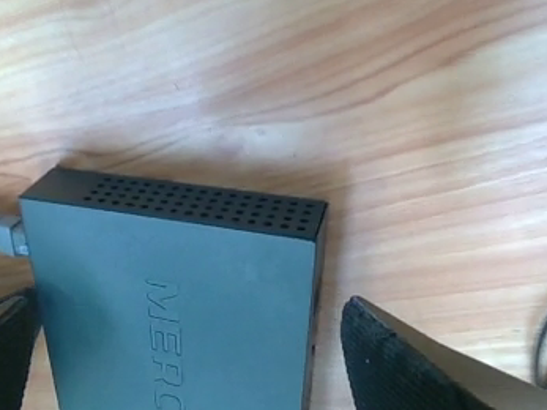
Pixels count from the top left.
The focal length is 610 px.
By my estimate, the spot at pixel [213, 243] is 18.5 cm from the camera.
Between the spot at pixel [5, 213] and the spot at pixel [473, 254], the nearer to the camera turns out to be the spot at pixel [473, 254].
The camera is separated from the spot at pixel [396, 357] by 11.2 cm.
In this image, the depth of the spot at pixel [182, 376] is roughly 21.5 cm.
The photo places the spot at pixel [160, 161] at a depth of 20.5 cm.
The estimated depth of the spot at pixel [11, 134] from the camera is 21.2 cm.
